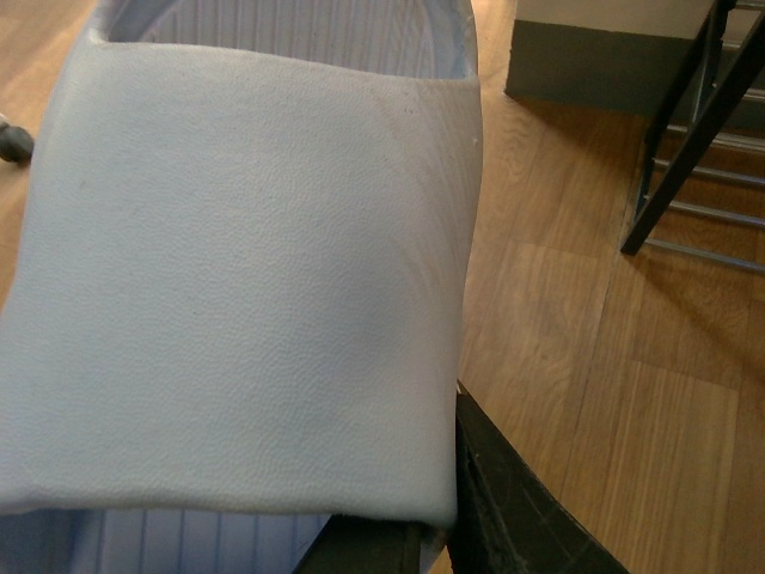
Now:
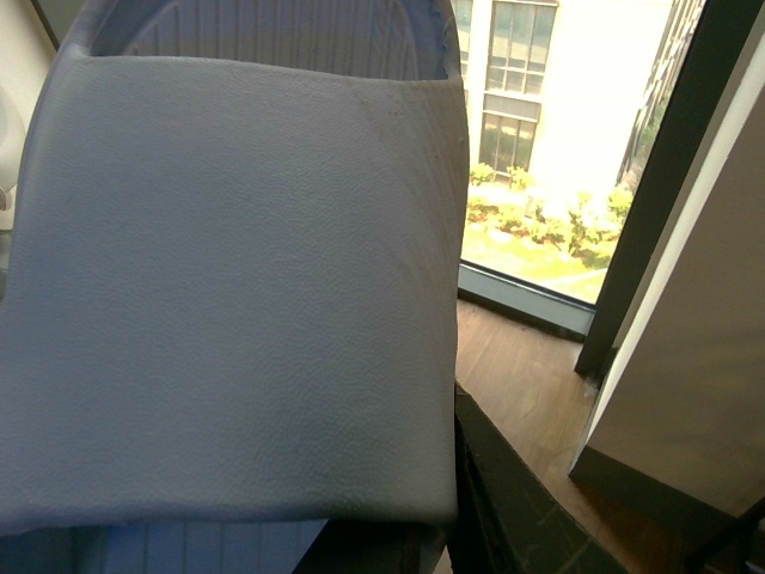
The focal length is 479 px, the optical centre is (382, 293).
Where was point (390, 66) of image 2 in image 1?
moved
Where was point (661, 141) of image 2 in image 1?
out of view
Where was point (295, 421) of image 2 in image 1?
moved
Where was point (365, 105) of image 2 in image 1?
moved
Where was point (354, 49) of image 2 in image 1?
moved
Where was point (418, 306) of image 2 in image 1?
moved
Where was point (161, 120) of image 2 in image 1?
moved
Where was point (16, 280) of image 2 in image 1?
moved
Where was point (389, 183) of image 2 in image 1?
moved
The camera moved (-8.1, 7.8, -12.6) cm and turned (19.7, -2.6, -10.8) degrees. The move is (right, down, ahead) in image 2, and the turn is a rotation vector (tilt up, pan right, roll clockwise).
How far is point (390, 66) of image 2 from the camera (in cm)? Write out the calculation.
Match in image 1: it moved, so can't triangulate
Depth ≈ 8.9 cm
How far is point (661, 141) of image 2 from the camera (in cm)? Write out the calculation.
Match in image 1: out of view, so can't triangulate
Depth ≈ 65.5 cm
